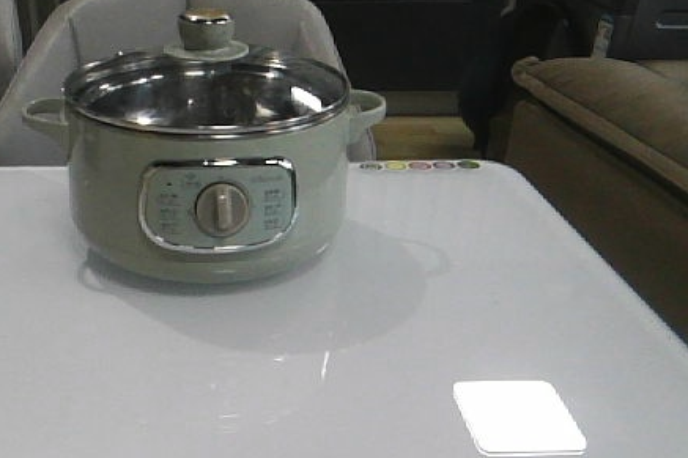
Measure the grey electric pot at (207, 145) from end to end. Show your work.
True size ~ 25.6 cm
Opposite edges: (76, 224), (347, 83)
Size in pixels = sqrt((347 - 76)**2 + (224 - 83)**2) = 305 px
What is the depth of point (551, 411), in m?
0.52
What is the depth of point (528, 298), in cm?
64.5
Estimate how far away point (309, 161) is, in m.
0.60
